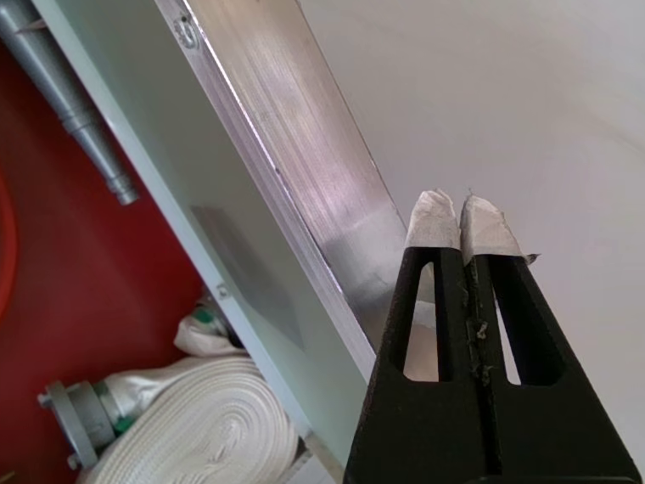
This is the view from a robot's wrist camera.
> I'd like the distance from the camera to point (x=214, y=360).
It's roughly 74.6cm from the lens.
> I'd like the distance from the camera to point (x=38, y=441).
It's roughly 72.3cm from the lens.
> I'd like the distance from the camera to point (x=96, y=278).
It's roughly 75.9cm from the lens.
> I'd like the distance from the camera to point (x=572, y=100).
It's roughly 32.9cm from the lens.
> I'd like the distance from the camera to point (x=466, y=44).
It's roughly 36.3cm from the lens.
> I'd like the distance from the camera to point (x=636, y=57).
It's roughly 29.0cm from the lens.
